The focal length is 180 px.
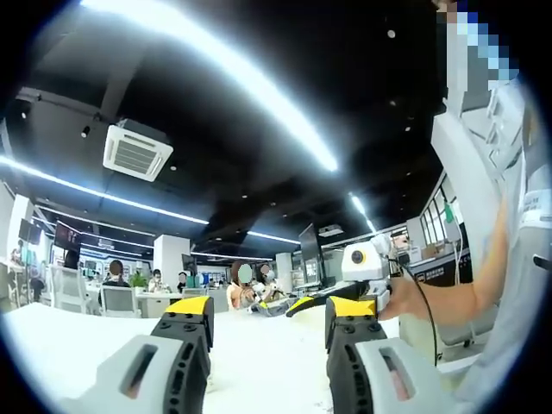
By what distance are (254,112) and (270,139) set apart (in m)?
0.50

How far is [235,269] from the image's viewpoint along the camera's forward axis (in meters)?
1.68

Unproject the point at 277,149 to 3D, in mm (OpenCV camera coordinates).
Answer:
(50, -981, 2517)

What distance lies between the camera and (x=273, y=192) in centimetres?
364.6

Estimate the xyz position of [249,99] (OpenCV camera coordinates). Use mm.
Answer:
(-265, -1291, 1685)

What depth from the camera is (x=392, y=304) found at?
0.795 feet

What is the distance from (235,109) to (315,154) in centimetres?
145.2

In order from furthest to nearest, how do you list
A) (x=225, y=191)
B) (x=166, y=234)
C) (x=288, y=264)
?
(x=288, y=264)
(x=166, y=234)
(x=225, y=191)

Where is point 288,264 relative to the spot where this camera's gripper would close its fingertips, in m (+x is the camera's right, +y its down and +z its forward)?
(0.569, 1.772, 6.763)

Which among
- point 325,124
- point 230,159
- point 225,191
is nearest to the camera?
point 325,124

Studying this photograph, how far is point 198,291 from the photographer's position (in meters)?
2.70

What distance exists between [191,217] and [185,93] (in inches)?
129.11

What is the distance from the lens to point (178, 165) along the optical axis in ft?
8.01

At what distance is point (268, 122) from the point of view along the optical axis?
79.92 inches

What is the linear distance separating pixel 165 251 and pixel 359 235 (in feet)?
22.99

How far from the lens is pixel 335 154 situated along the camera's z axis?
2724 mm

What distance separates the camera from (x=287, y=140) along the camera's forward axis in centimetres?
235.6

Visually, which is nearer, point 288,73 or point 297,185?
point 288,73

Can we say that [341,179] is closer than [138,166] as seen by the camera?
No

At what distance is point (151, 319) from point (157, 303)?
1803 millimetres

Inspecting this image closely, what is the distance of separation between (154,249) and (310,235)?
5772mm

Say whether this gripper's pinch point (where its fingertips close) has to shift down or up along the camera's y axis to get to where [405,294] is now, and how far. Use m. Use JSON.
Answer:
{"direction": "down", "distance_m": 0.087}

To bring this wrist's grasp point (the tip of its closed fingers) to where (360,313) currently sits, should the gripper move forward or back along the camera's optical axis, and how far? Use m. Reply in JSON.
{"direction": "back", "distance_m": 0.044}

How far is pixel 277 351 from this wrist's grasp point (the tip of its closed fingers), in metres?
0.47

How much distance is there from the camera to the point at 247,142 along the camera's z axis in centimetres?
231.6

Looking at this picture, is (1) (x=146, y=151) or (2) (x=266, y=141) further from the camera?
(2) (x=266, y=141)

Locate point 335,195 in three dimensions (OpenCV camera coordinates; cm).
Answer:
(141.1, -50.6, 401.7)
